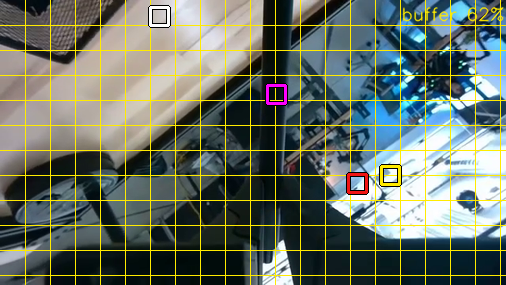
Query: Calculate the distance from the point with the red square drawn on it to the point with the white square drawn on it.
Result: 422 cm
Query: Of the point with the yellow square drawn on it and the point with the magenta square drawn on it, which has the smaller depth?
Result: the point with the magenta square drawn on it
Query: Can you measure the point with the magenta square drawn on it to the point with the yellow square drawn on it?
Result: 446 cm
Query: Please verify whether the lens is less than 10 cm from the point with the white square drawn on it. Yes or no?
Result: no
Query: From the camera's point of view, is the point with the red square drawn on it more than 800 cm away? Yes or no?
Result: no
